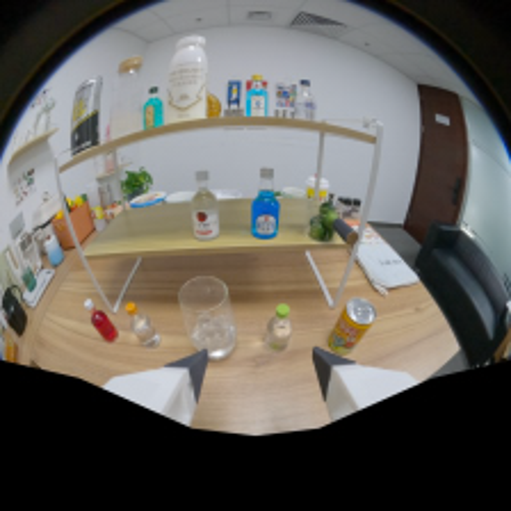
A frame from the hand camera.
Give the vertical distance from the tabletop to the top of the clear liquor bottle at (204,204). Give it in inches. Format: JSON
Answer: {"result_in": 9.8}
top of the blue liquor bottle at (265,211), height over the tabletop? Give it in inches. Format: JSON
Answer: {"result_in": 9.9}
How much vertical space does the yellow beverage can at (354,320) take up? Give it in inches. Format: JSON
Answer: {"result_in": 3.8}
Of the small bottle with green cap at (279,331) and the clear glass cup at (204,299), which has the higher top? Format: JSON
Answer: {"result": "clear glass cup"}
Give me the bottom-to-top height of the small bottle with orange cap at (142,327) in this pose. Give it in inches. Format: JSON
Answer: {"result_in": 3.9}
